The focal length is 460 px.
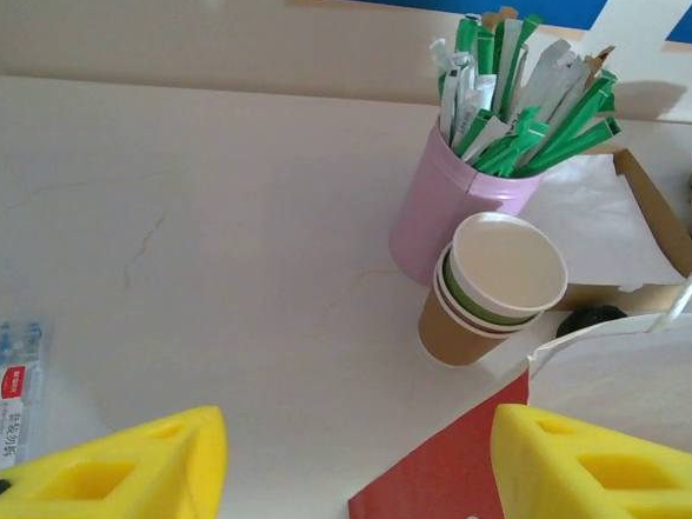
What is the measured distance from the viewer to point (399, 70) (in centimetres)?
62.8

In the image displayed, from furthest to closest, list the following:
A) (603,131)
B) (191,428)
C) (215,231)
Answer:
1. (215,231)
2. (603,131)
3. (191,428)

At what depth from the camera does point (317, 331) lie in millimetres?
422

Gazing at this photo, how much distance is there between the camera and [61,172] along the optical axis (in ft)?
1.570

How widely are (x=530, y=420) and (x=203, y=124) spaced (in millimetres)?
555

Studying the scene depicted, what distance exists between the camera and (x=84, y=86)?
1.844ft

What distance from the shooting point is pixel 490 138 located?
315mm

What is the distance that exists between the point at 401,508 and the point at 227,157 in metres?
0.419

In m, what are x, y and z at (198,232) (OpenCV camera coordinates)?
(-0.148, -0.027, 0.464)

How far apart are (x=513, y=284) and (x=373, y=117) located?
37.8 cm

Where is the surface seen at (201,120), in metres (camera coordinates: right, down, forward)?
(-0.175, -0.169, 0.562)

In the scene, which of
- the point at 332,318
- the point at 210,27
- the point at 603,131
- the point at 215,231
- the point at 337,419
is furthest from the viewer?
the point at 210,27

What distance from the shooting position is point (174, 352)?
1.271ft

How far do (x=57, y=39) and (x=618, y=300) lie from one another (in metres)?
0.687

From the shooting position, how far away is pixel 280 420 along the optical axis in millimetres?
369

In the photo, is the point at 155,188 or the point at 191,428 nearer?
the point at 191,428

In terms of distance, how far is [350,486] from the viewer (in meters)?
0.349

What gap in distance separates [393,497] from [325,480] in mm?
115

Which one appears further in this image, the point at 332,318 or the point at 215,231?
the point at 215,231

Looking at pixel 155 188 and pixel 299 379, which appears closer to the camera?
pixel 299 379

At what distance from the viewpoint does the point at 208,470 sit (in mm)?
85

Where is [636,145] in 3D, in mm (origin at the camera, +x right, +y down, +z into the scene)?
(446, -176, 699)

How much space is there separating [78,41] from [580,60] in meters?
0.539
